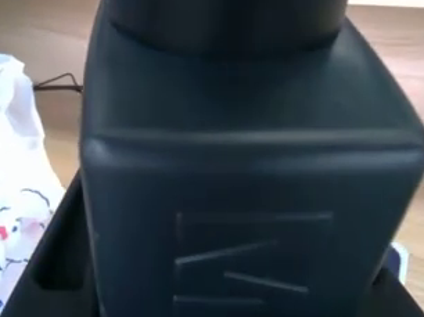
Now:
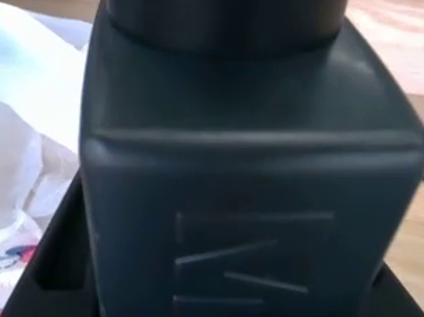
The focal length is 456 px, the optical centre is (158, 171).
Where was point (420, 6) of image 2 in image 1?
hidden
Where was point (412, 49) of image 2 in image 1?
hidden
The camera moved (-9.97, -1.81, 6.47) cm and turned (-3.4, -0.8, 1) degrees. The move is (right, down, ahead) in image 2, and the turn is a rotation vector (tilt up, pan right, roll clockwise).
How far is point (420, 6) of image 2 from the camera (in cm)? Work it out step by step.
Match in image 1: hidden, so can't triangulate
Estimated depth ≈ 43.5 cm
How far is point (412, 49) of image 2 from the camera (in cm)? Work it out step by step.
Match in image 1: hidden, so can't triangulate
Estimated depth ≈ 45.7 cm
